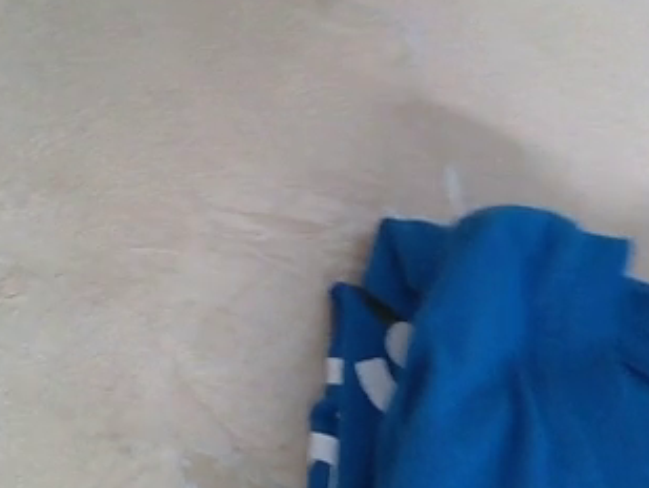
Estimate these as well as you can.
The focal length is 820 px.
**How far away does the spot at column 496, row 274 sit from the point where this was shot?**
199 millimetres.

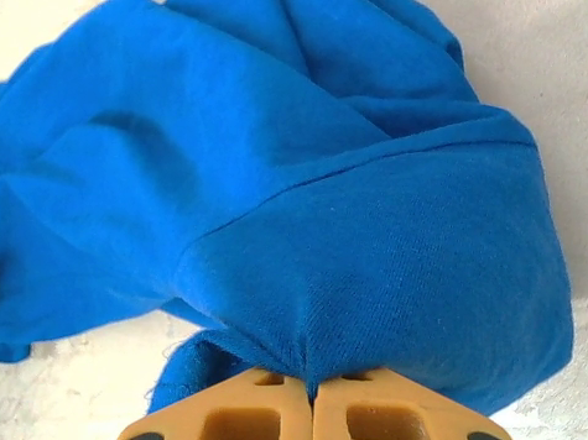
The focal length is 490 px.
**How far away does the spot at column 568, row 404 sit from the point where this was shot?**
187 millimetres.

